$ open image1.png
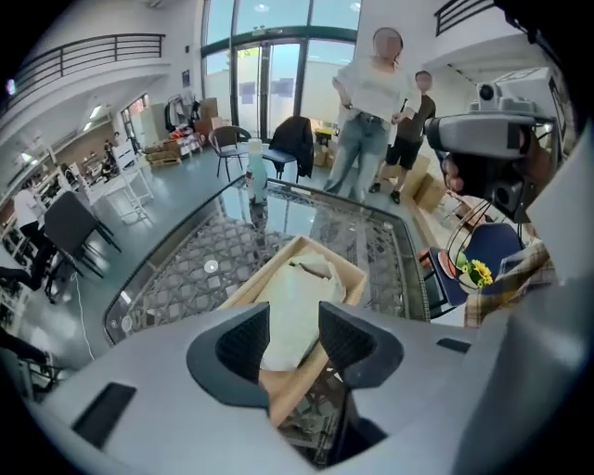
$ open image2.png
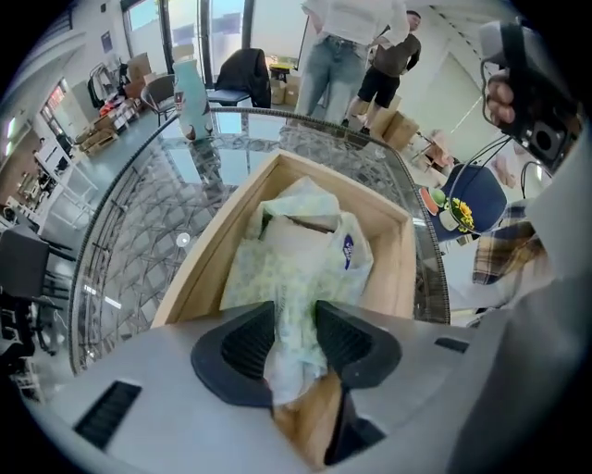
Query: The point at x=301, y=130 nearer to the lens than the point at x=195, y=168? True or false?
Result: false
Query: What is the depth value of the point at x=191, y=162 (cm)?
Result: 18.8
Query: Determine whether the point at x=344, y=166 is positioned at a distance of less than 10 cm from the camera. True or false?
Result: false
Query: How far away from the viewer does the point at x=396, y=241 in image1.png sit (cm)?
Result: 35.0
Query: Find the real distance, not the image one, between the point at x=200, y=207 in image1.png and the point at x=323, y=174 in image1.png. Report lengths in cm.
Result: 207.9
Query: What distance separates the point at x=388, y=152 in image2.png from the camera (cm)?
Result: 30.5
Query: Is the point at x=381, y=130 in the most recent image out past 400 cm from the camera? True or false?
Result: false
